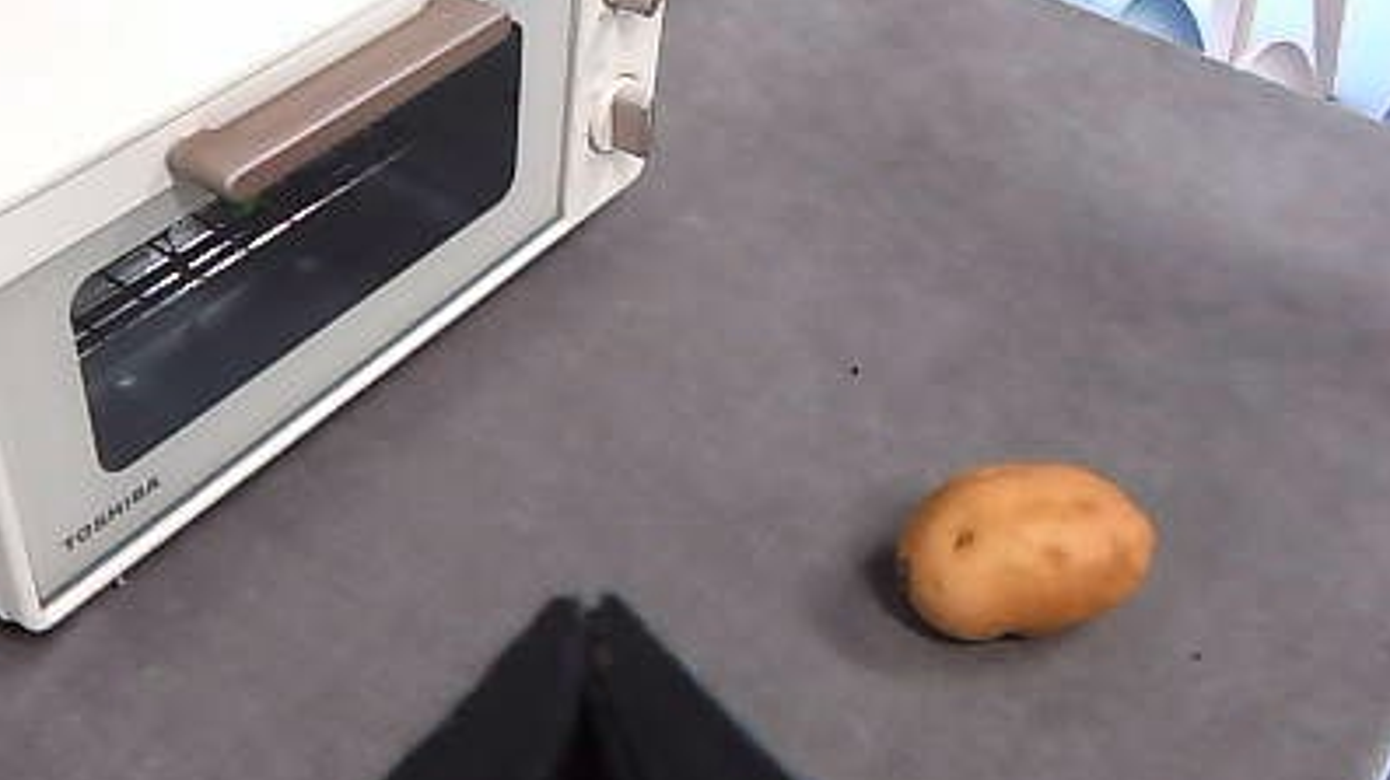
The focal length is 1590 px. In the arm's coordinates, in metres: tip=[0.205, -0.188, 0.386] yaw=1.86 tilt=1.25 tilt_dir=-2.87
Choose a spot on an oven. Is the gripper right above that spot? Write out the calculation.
Oven: at (134, 120)
Spot straight below the gripper: below the picture
Gap right in the picture ≈ -0.126 m
Gap up in the picture ≈ 0.328 m
Picture right, in the arm's axes = (cos(yaw), sin(yaw)) = (cos(1.86), sin(1.86)) = (-0.285, 0.958)
Picture up, in the arm's axes = (-sin(yaw), cos(yaw)) = (-0.958, -0.285)
Move = gap right × picture right + gap up × picture up = -0.126 × (-0.285, 0.958) + 0.328 × (-0.958, -0.285) = (-0.278, -0.214) m
Target = tip + move = (0.205, -0.188) + (-0.278, -0.214) = (-0.073, -0.402) m
Distance to move = √((-0.278)² + (-0.214)²) = 0.351 m
Lined up (within 0.02 m)? 0.351 ≥ 0.02, so no
